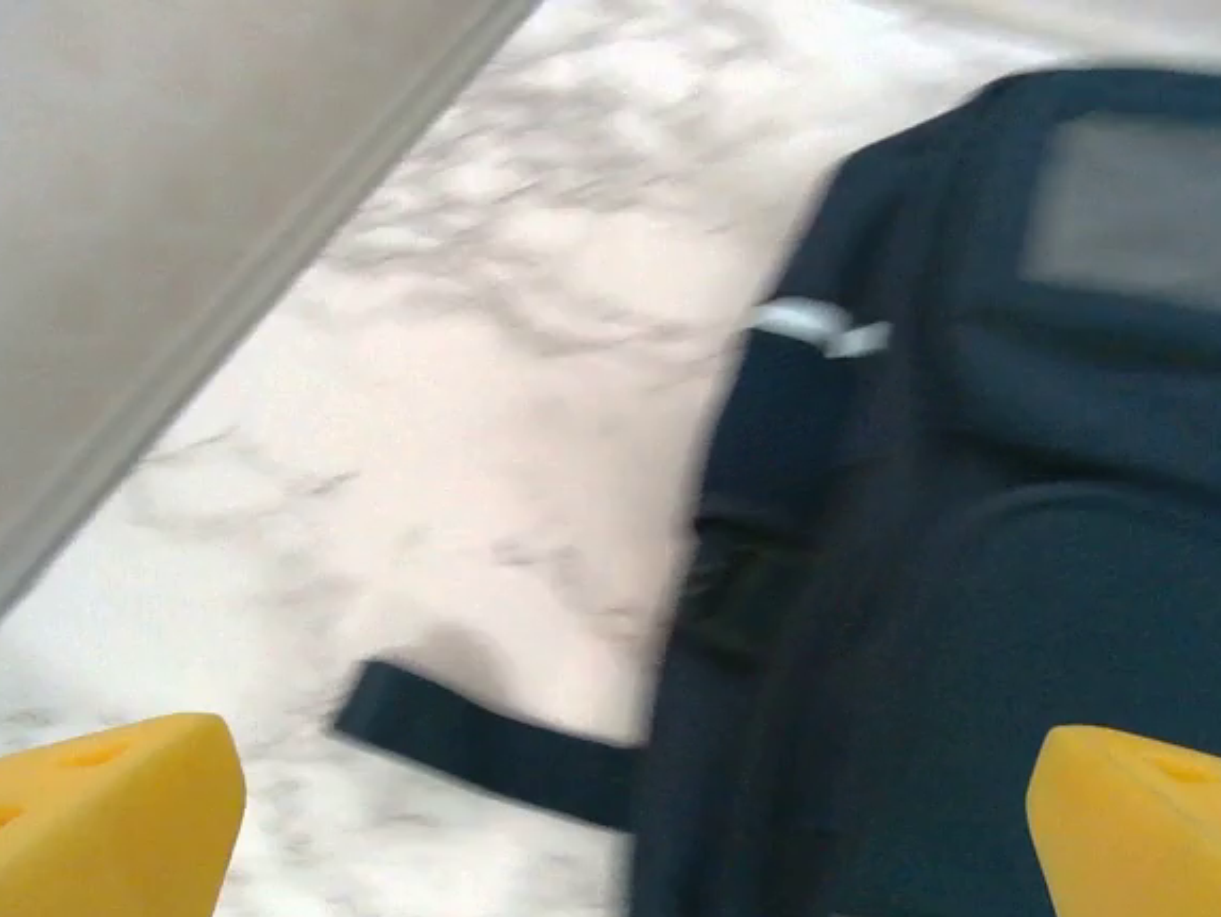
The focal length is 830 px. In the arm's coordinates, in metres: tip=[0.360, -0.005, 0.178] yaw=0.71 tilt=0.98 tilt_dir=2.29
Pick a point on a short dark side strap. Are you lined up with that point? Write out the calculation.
Short dark side strap: pixel (483, 745)
Spot straight below the gripper: (642, 859)
Gap right in the picture: about -0.049 m
Gap up in the picture: about 0.033 m
Picture right, in the arm's axes = (cos(yaw), sin(yaw)) = (cos(0.71), sin(0.71)) = (0.758, 0.652)
Picture up, in the arm's axes = (-sin(yaw), cos(yaw)) = (-0.652, 0.758)
Move = gap right * picture right + gap up * picture up = -0.049 * (0.758, 0.652) + 0.033 * (-0.652, 0.758) = (-0.059, -0.007) m
New position = tip + move = (0.360, -0.005) + (-0.059, -0.007) = (0.301, -0.012) m
Length of the move = sqrt((-0.059)^2 + (-0.007)^2) = 0.059 m
Lined up (within 0.02 m)? 0.059 >= 0.02, so no
